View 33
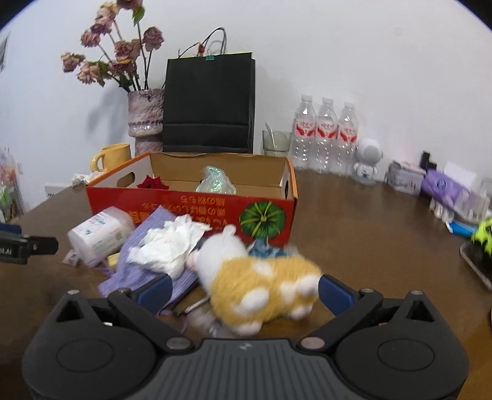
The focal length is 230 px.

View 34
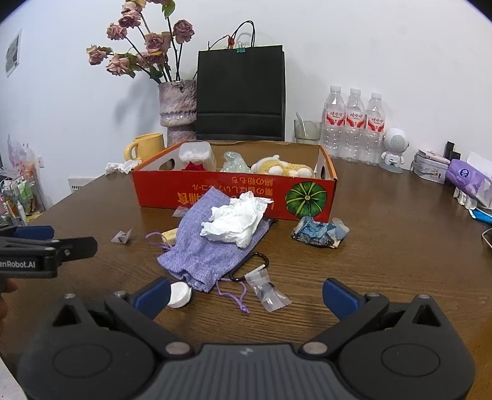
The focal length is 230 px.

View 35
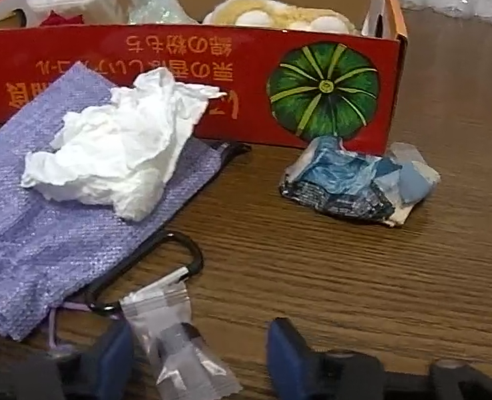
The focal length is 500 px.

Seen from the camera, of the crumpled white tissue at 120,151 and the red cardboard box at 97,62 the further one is the red cardboard box.
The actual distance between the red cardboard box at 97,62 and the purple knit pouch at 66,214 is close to 0.110 m.
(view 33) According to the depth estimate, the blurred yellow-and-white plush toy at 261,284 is 0.174 m from the camera.
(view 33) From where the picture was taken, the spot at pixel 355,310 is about 0.071 m away.
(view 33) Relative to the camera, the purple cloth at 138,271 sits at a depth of 0.216 m.
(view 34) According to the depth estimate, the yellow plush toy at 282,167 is 0.409 m from the camera.
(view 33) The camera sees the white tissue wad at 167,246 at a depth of 0.225 m.
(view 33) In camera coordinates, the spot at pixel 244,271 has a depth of 0.182 m.
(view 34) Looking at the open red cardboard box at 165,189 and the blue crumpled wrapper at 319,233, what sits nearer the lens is the blue crumpled wrapper.
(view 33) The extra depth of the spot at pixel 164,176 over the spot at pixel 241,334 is 0.347 m.
